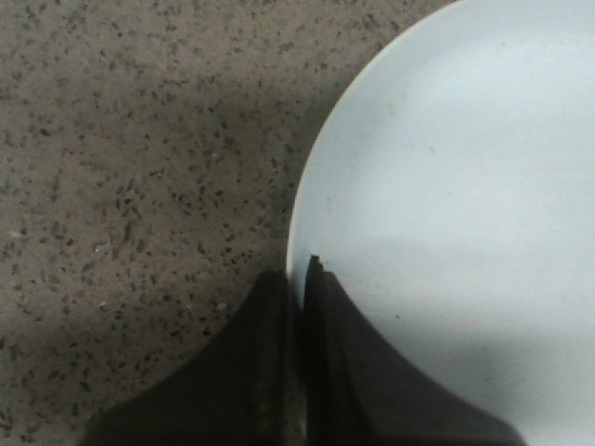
For this image, determine the depth of point x=36, y=27. Give it in centimetres. 14.7 cm
How far away from the viewer does point x=408, y=45 sit in centimetres? 14.1 cm
Depth reading at point x=14, y=400 in centimetres? 12.4 cm
what's the real distance point x=408, y=45 to point x=14, y=400
Give it in centimetres. 15.2 cm
How far off is point x=410, y=38 from whoever took this picture in centimetres? 14.0 cm
Please tell me the depth of point x=566, y=241 as seen from the camera. Give it in centimetres. 14.8 cm
Camera-to-point x=221, y=101 range in centimetres? 14.5 cm
So how far away from us is point x=248, y=175 in this picture in centimetres? 14.1 cm
